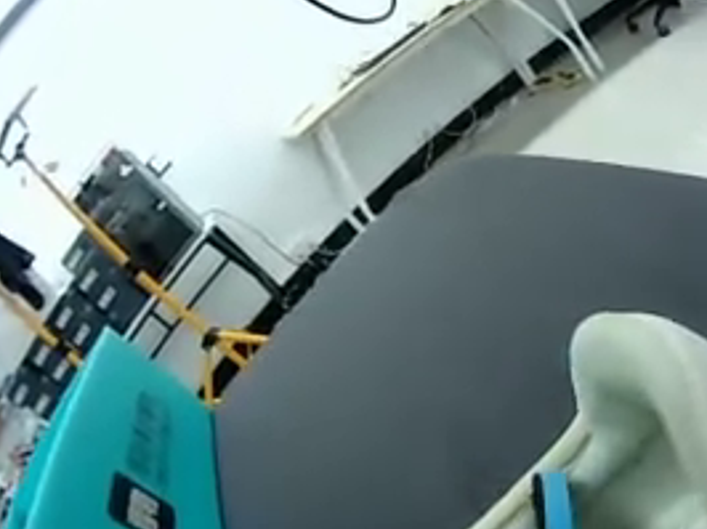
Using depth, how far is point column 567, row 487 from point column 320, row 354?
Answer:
about 39.0cm
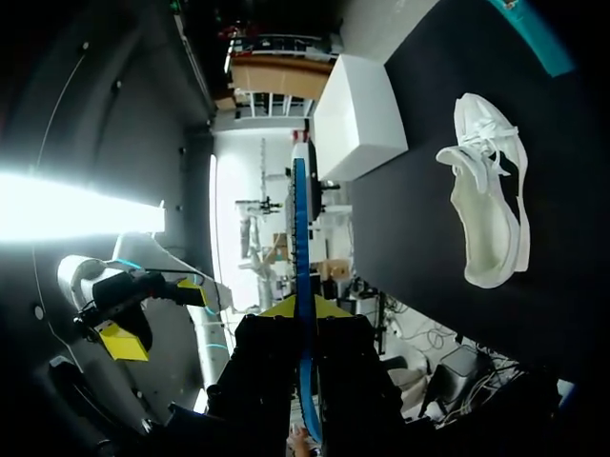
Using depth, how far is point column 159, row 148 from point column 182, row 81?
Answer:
about 140.4cm
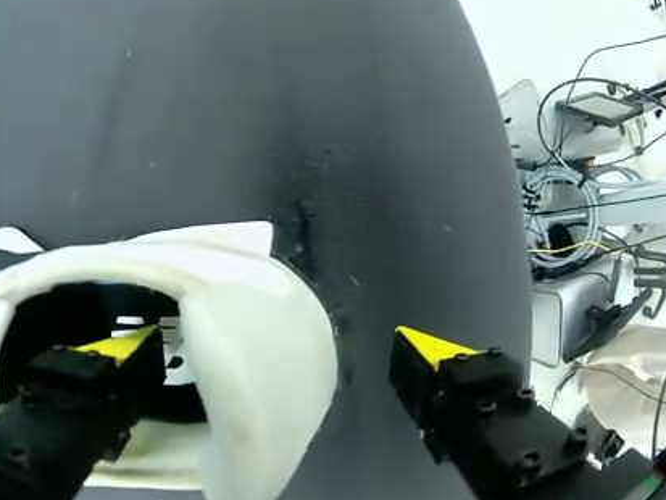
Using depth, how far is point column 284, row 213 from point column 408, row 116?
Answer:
about 8.8cm
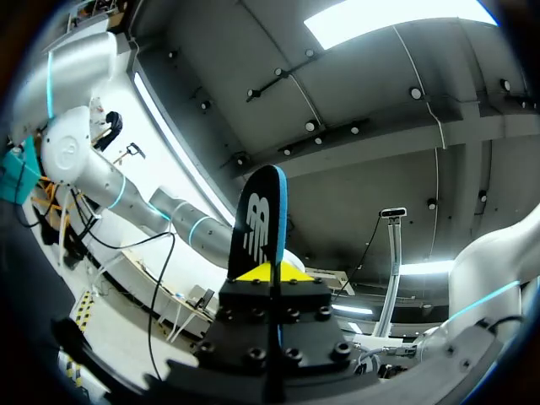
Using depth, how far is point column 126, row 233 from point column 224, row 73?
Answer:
about 293.0cm
